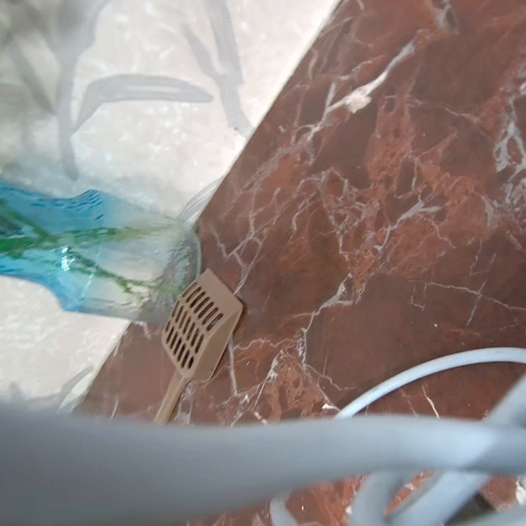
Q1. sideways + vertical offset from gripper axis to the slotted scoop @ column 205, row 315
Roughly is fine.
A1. 11 cm left, 8 cm down.

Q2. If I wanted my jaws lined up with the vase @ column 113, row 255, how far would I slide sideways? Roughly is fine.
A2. 20 cm left.

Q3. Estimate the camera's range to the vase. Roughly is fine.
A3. 34 cm.

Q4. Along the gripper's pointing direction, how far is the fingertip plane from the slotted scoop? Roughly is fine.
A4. 24 cm.

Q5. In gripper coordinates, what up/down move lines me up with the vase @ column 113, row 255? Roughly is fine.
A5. 3 cm down.

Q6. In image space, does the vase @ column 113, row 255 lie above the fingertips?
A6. Yes.

